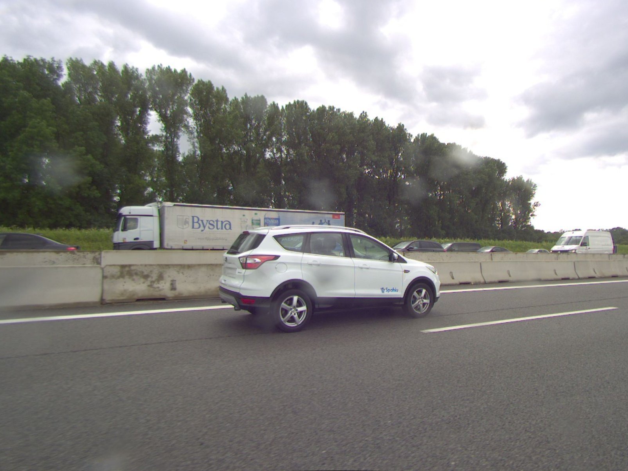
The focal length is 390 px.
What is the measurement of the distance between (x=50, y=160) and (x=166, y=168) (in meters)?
19.4

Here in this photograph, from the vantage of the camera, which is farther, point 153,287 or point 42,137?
point 42,137

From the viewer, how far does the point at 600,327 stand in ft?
21.3

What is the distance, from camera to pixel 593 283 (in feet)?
44.3

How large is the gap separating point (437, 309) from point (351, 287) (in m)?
2.48

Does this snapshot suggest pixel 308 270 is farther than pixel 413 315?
No

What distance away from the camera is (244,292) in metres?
5.88

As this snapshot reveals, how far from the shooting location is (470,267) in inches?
540

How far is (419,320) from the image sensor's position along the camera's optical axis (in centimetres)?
703

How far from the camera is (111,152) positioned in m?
77.0

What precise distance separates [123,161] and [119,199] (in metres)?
8.65

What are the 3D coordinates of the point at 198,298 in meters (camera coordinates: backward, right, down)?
(-5.60, -1.62, 0.86)

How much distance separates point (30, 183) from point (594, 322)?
72.3 m

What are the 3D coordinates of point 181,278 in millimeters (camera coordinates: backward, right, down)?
(-5509, -1821, 571)

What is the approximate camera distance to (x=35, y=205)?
55042 millimetres

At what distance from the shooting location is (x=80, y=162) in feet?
190

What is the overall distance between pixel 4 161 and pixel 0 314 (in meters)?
59.1

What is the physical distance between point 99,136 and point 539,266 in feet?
226

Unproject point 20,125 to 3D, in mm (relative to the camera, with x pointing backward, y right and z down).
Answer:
(-61711, -44121, -15963)

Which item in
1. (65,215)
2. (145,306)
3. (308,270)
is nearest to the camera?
(145,306)

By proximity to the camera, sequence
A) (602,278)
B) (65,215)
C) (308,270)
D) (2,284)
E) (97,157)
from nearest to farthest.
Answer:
(308,270), (2,284), (602,278), (65,215), (97,157)

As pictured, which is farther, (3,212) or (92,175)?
(92,175)

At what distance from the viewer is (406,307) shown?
8.44 m
